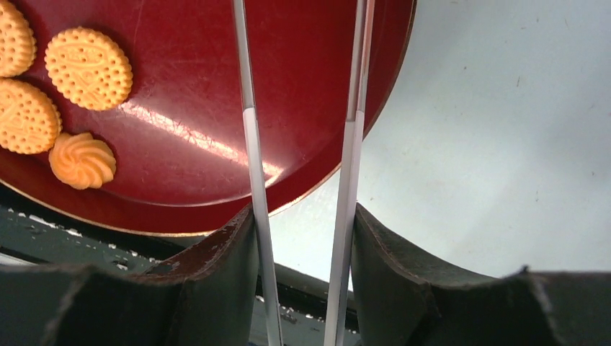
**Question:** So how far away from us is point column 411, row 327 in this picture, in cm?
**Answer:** 6.2 cm.

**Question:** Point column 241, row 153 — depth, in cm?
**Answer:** 22.0 cm.

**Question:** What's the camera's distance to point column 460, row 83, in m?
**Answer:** 0.207 m.

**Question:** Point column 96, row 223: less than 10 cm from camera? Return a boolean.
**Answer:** False

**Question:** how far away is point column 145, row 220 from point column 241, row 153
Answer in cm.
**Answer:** 8.6 cm.

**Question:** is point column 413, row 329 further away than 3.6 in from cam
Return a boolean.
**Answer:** False

